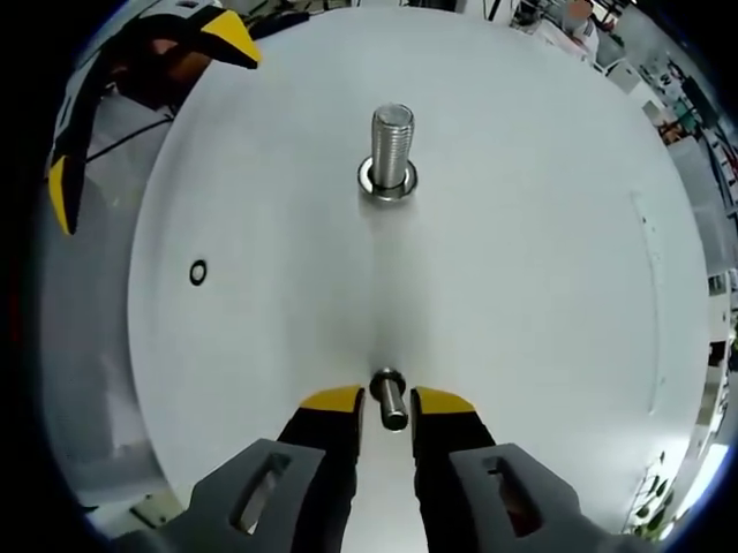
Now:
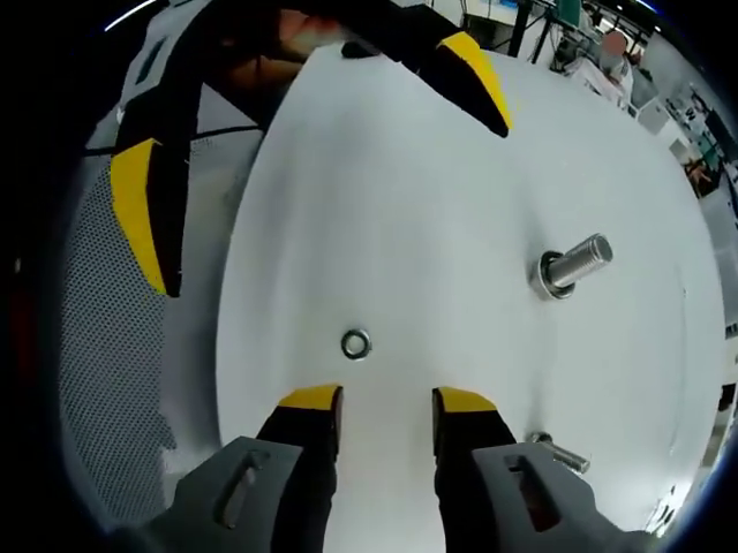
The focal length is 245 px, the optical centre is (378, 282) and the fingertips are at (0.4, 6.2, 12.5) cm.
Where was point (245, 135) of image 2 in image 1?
[156, 129]
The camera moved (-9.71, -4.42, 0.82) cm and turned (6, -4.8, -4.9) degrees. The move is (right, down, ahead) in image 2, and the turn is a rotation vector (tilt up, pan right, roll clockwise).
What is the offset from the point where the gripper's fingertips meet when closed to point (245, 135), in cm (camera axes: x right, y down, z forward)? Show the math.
Match in image 1: (156, 129)
Lens distortion: too large to triangulate
Estimated depth ~ 19.4 cm
Right of the camera ~ -13.9 cm
Down from the camera ~ -15.4 cm
From the fingertips = (right, down, depth) - fingertips = (-13.9, -15.4, 19.4) - (0.4, 6.2, 12.5) = (-14.3, -21.6, 6.9) cm
Between the fingers? no
